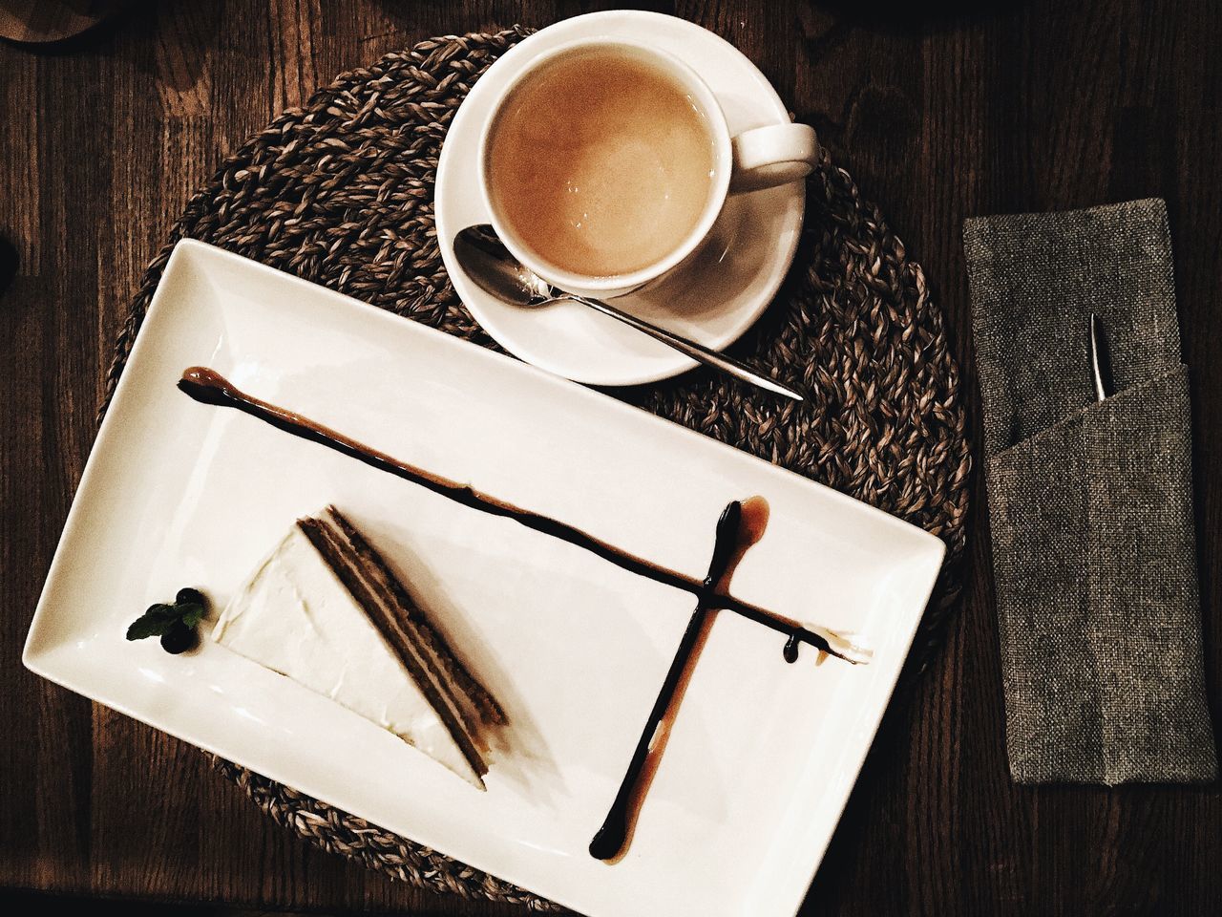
[request] Tell me how far into the scene the white coffee cup sits, measured from the camera.
[reply] Depth: 34.8 cm.
[request] Tell me how far into the scene the gray linen napkin sits, measured from the camera.
[reply] Depth: 41.3 cm.
[request] Tell me how far into the scene the white saucer sits, measured from the camera.
[reply] Depth: 39.0 cm.
[request] Tell me how far into the scene the metal spoon sits, measured from the camera.
[reply] Depth: 39.6 cm.
